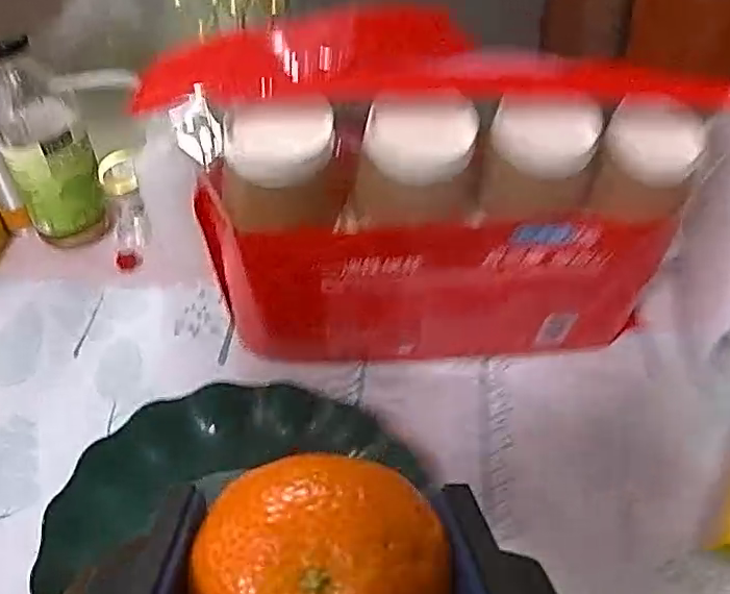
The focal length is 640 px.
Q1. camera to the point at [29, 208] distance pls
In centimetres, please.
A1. Roughly 47.3 cm

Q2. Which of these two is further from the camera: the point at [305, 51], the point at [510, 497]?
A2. The point at [510, 497]

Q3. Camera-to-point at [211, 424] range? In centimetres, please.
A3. Roughly 38.1 cm

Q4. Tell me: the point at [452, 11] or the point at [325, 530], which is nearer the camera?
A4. The point at [325, 530]

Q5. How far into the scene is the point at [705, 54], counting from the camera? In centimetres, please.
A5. Roughly 42.7 cm

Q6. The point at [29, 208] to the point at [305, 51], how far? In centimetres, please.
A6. Roughly 31.8 cm

